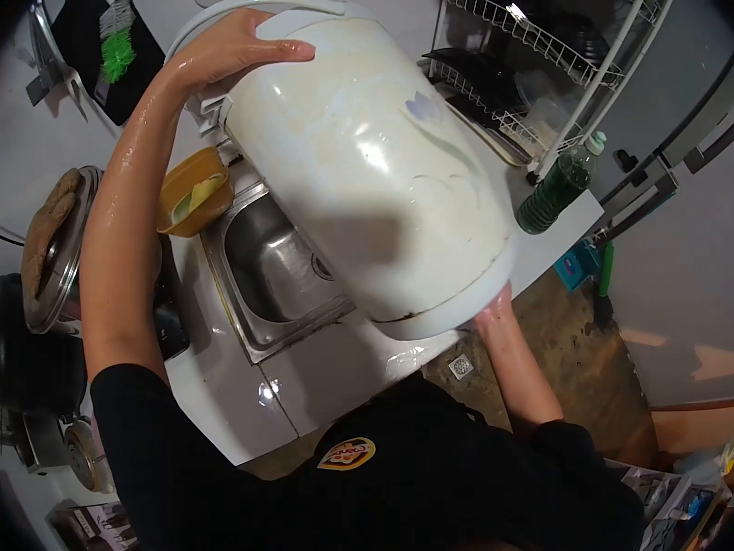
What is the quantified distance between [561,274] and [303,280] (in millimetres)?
1435

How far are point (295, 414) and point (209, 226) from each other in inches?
16.65

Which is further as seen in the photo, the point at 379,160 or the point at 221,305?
the point at 221,305

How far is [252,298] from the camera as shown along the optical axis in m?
0.599

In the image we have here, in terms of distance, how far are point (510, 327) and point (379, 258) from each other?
213 mm

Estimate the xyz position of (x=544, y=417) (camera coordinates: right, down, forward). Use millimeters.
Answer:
(237, 192, 289)

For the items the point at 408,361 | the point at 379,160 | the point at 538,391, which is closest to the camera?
the point at 379,160

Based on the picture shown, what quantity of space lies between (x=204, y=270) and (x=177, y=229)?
0.102 metres

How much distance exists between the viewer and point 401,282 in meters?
0.256

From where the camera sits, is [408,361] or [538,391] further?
[408,361]

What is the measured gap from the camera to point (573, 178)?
0.340 meters

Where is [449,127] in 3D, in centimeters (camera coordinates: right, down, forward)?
(8.1, -14.6, 24.3)

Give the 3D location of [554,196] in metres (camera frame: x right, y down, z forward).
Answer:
(0.325, -0.136, 0.396)

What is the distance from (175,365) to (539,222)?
0.764 m

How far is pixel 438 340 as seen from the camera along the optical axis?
0.461 m

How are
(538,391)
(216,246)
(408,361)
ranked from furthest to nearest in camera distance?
(216,246) > (408,361) > (538,391)

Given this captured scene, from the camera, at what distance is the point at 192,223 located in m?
0.474

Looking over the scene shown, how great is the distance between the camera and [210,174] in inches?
21.38

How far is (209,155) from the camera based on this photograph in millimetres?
491

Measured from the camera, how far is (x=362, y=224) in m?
0.235

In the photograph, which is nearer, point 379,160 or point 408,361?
point 379,160

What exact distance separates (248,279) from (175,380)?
0.944 ft

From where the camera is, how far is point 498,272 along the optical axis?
262 mm
